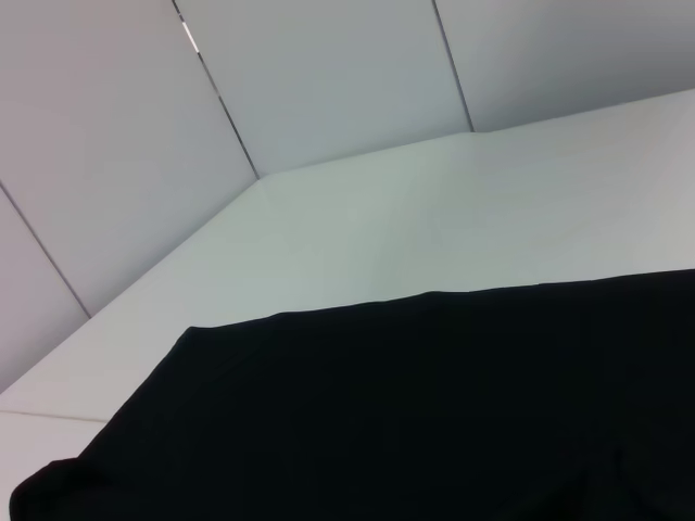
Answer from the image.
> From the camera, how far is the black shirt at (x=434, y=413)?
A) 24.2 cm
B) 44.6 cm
B
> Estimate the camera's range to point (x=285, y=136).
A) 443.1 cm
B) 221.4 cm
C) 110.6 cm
C
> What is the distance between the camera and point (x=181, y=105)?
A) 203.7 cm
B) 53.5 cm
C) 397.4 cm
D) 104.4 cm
D
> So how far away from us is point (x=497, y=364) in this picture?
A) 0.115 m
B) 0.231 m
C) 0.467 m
C
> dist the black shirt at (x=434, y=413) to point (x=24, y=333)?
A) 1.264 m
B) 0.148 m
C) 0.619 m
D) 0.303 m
C
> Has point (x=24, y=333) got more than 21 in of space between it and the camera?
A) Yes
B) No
A
